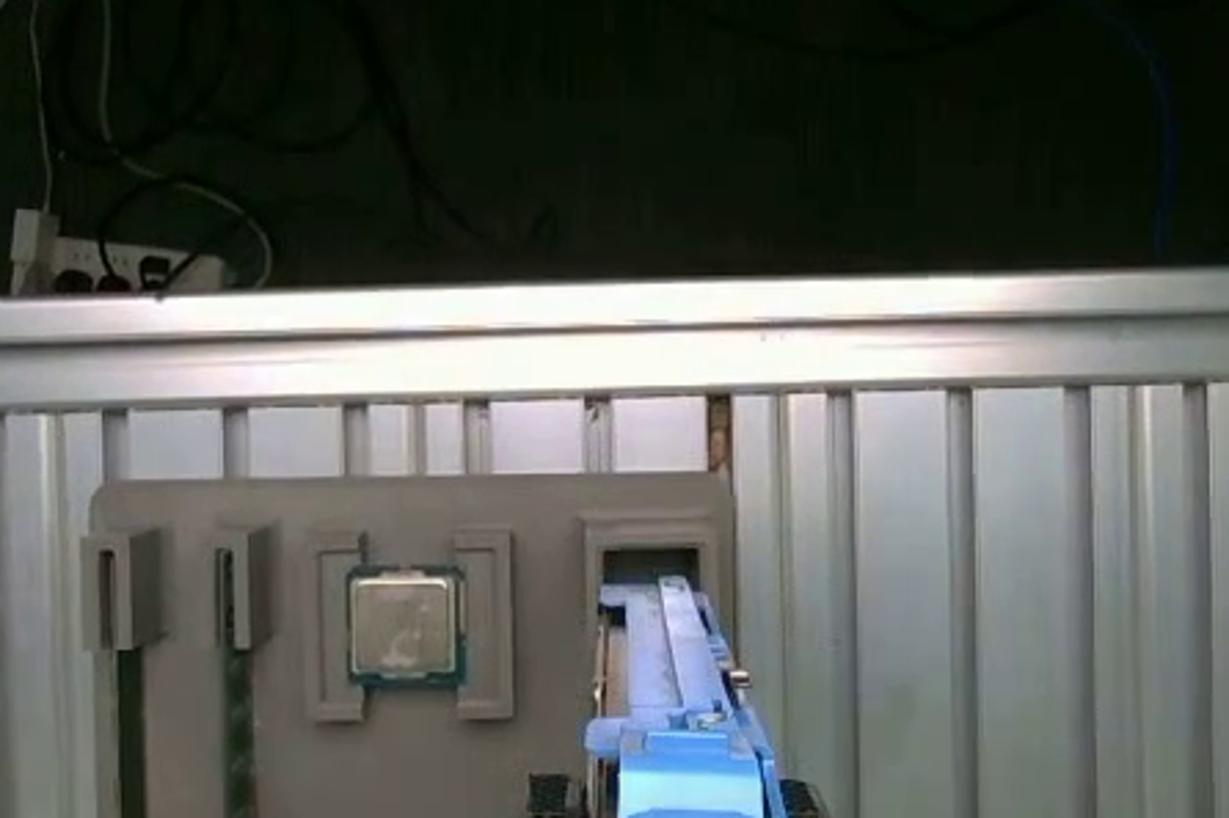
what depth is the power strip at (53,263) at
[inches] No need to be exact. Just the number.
46
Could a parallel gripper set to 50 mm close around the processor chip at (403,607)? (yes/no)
yes
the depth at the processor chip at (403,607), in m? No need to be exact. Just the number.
0.34
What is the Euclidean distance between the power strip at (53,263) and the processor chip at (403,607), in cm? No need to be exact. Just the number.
101
